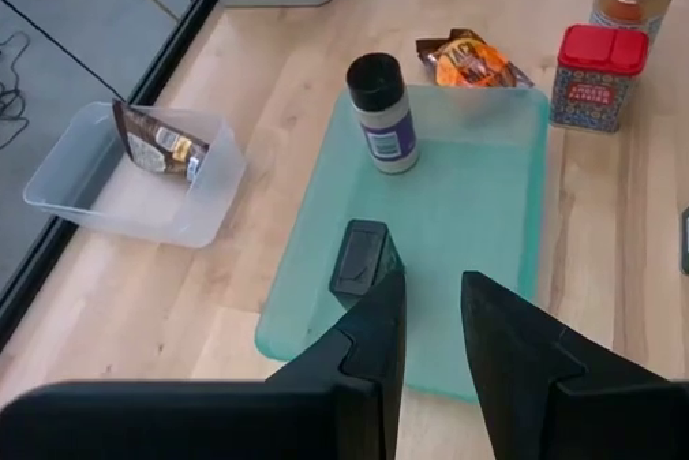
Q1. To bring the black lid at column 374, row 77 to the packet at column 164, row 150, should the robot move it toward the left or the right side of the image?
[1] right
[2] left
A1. 2

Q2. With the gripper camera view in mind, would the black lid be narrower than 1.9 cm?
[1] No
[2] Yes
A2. 1

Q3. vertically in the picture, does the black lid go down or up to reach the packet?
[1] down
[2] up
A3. 1

